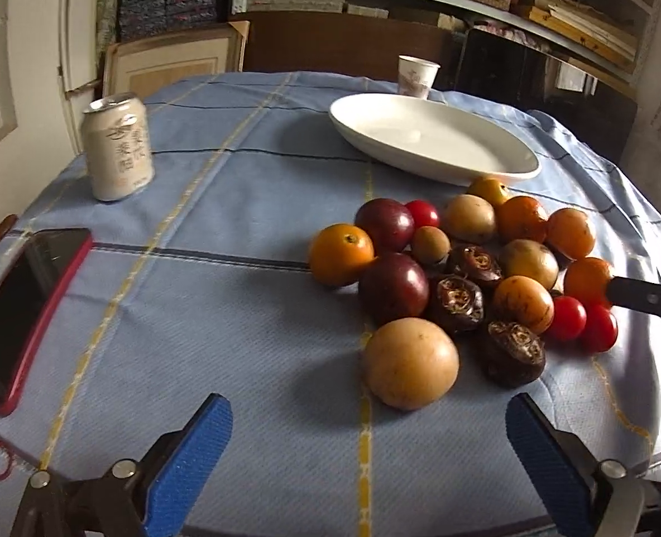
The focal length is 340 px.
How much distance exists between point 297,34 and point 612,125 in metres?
1.490

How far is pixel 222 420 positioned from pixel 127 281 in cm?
15.0

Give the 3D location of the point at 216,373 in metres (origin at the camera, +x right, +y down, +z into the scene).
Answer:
(-0.058, 0.051, 0.159)

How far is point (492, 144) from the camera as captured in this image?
41.9cm

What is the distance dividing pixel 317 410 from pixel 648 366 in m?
0.235

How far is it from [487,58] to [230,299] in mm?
1405

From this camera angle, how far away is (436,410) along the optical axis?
0.486 feet

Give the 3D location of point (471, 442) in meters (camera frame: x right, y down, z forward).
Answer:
(0.063, 0.079, 0.133)

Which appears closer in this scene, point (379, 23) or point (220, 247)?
point (220, 247)

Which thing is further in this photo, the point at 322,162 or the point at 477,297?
the point at 322,162

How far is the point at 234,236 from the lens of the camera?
0.243m

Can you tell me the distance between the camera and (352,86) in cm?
61.0

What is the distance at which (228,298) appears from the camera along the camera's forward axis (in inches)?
7.80

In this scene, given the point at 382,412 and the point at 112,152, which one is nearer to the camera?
the point at 382,412

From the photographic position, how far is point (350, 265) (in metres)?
0.191

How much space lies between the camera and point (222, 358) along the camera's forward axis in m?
0.167

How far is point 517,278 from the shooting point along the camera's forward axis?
0.610 ft

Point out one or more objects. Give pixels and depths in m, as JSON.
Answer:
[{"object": "empty white dish", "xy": [429, 137], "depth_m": 0.422}, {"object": "counter", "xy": [206, 326], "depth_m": 0.181}]
